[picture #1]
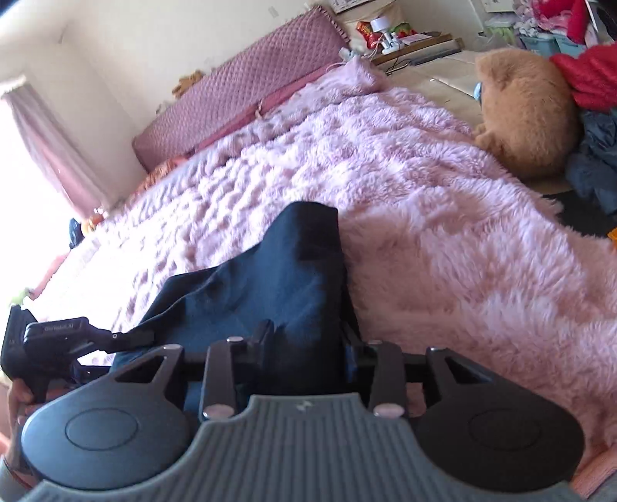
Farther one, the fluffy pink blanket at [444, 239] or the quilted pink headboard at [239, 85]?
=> quilted pink headboard
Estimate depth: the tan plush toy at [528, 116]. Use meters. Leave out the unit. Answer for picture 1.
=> 0.18
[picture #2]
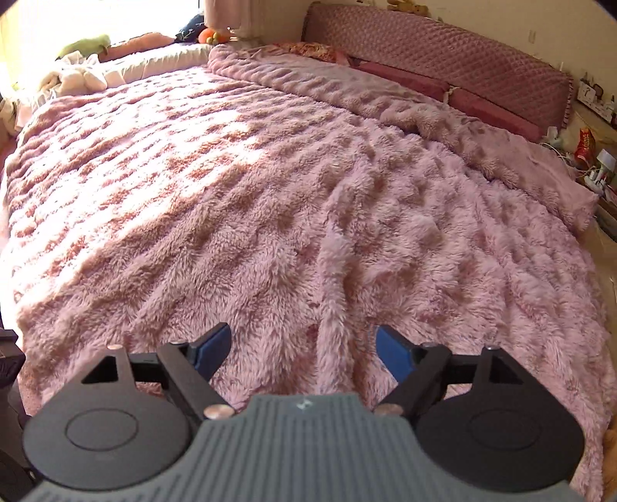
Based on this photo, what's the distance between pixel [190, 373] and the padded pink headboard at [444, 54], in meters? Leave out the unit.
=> 1.95
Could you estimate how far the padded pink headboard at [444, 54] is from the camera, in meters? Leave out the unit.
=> 1.27
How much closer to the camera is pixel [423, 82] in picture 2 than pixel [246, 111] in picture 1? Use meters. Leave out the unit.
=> 0.46
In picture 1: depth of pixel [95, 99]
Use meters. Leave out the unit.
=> 1.74
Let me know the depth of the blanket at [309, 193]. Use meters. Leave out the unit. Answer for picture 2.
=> 0.41
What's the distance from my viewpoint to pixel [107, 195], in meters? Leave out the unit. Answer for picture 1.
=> 1.74
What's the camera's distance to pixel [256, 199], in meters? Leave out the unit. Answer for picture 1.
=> 0.46
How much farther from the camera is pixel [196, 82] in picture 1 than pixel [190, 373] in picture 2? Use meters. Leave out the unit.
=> 1.82
